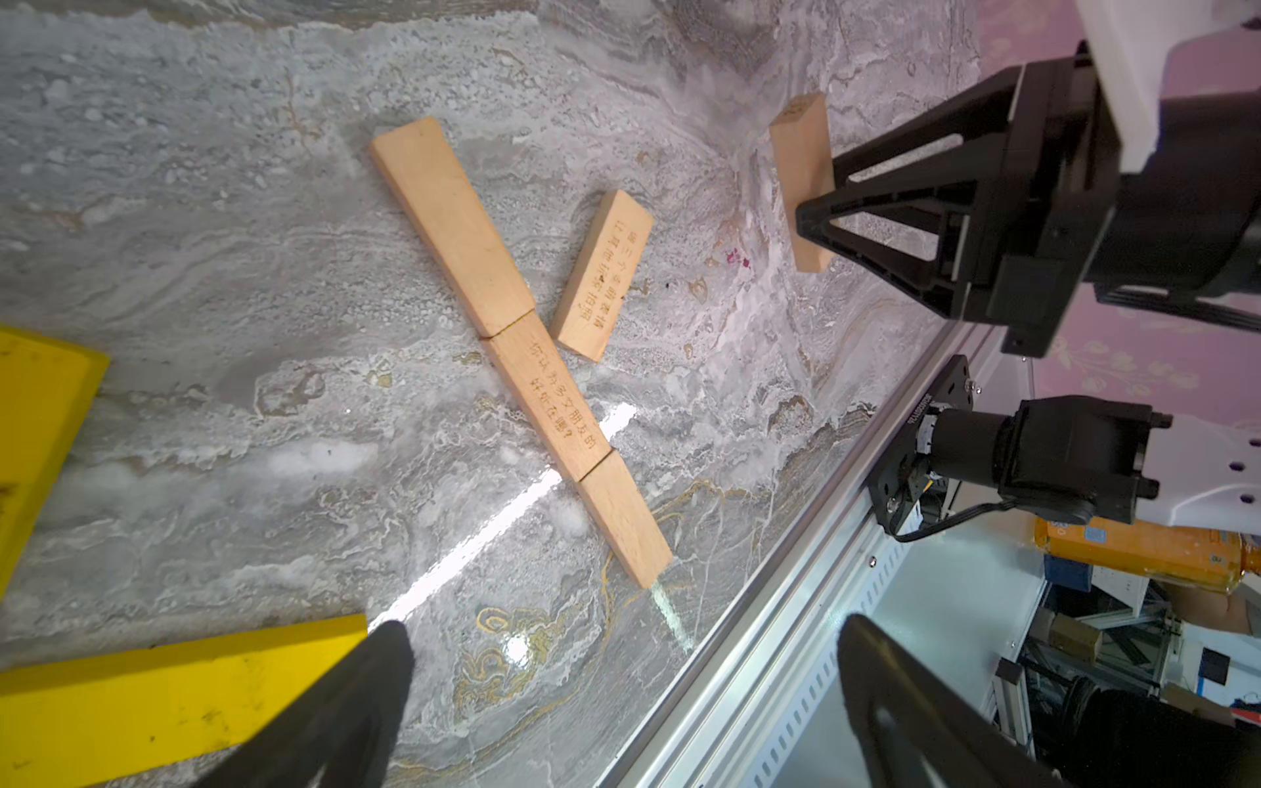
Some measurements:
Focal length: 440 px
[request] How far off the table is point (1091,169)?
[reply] around 0.159 meters
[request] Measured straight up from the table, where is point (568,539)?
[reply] around 0.000 meters
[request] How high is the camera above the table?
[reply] around 0.195 meters
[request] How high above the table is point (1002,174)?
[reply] around 0.140 meters
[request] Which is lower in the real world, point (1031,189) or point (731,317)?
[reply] point (731,317)
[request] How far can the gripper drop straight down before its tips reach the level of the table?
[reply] around 0.121 meters
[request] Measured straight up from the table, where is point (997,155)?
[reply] around 0.137 meters
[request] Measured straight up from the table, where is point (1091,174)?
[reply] around 0.159 meters
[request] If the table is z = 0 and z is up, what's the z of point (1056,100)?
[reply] around 0.145 meters
